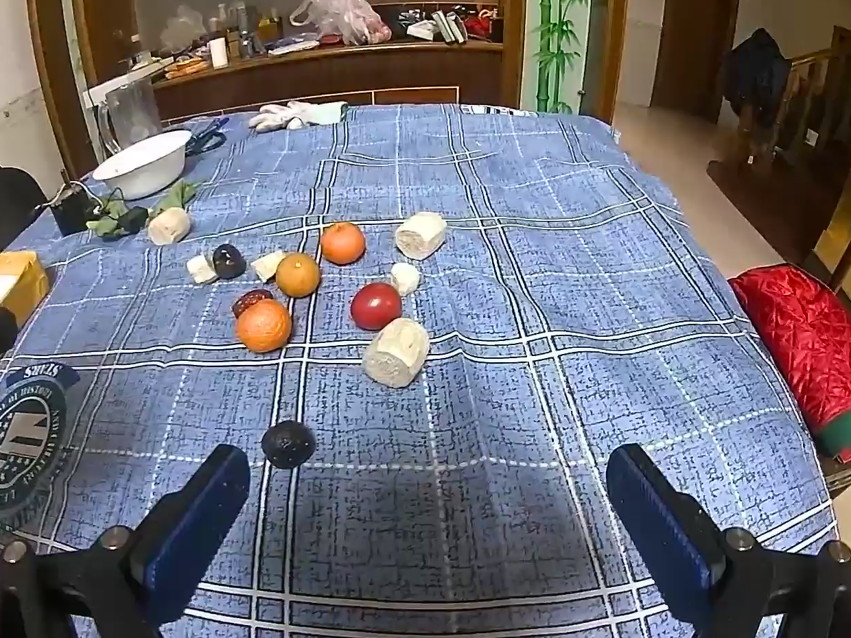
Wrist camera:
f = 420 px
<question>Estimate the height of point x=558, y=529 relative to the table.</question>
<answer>0.0 cm</answer>
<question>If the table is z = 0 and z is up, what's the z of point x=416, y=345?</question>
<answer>2.3 cm</answer>
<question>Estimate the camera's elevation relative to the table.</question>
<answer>18.9 cm</answer>
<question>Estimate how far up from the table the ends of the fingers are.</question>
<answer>7.2 cm</answer>
